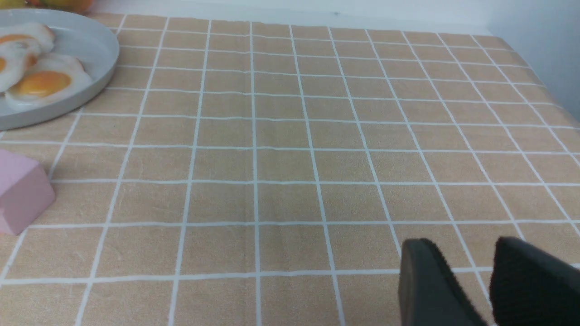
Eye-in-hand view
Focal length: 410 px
estimated depth of pixel <317, 274>: 25.6 cm
depth reading for pixel <123, 238>: 25.9 cm
proximity winner pixel <209, 185> vs pixel <243, 289>: pixel <243, 289>
front-most of pixel <524, 295>, pixel <1, 95>: pixel <524, 295>
distance from pixel <243, 289> to pixel <209, 185>: 8.8 cm
pixel <164, 162> camera distance: 31.2 cm
pixel <524, 295> → pixel <317, 274> length: 17.6 cm
straight-line distance pixel <123, 238> to pixel <164, 162>: 7.2 cm
